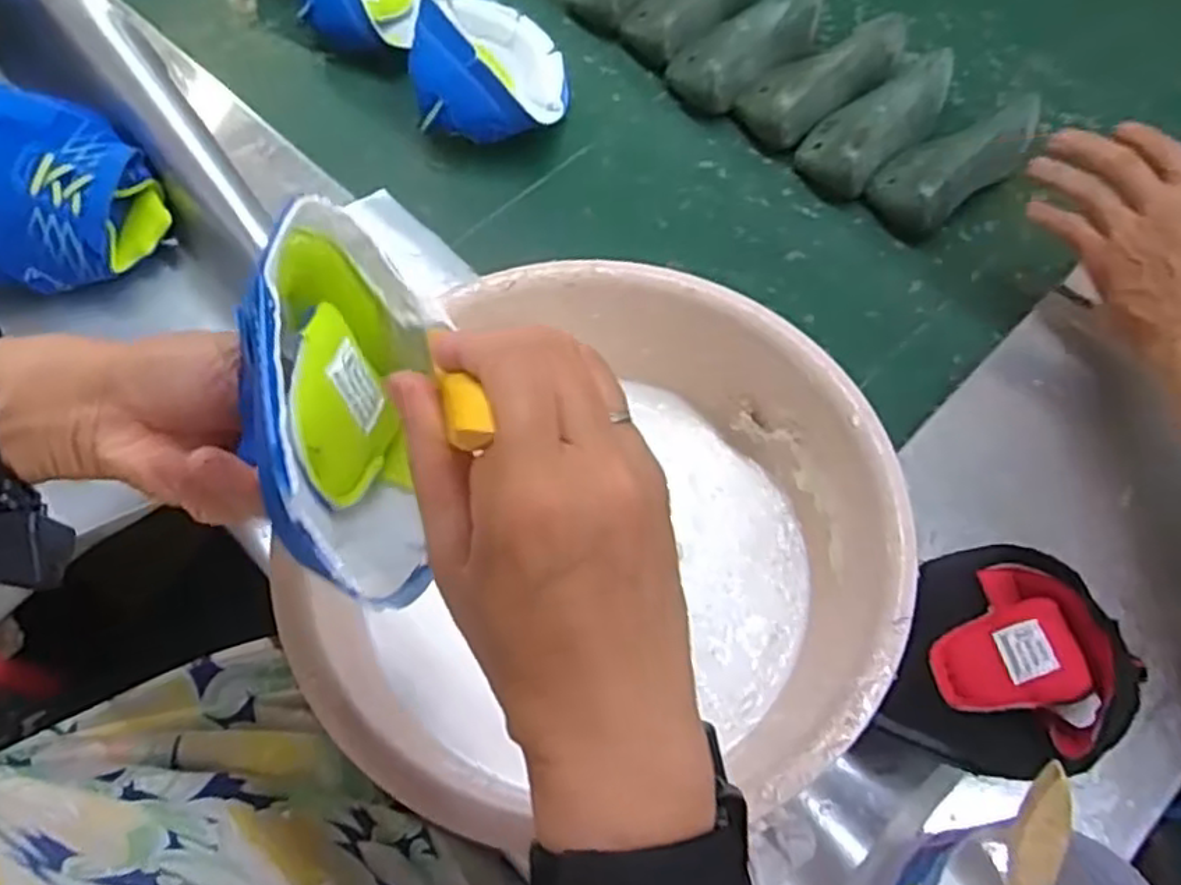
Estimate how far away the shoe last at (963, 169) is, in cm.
66.2
